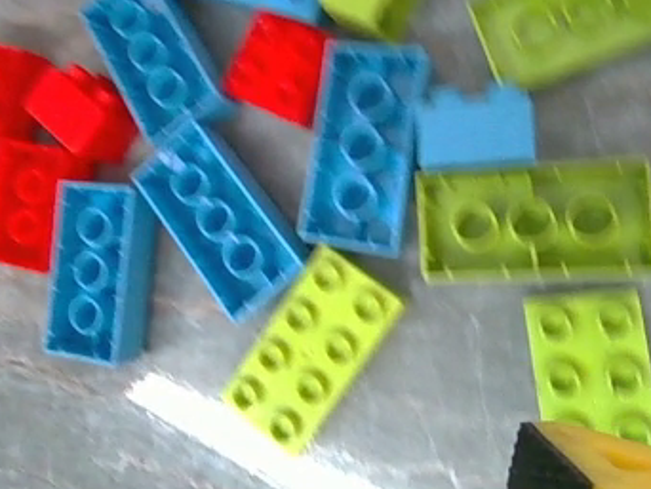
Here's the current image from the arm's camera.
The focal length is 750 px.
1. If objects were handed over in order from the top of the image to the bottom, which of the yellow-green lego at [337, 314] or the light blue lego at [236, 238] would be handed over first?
the light blue lego
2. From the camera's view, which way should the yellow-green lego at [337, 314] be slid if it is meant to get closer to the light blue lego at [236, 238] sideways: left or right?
left
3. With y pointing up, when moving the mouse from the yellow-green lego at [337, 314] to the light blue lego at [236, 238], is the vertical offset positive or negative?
positive
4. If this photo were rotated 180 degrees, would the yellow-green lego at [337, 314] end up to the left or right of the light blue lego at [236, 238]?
left
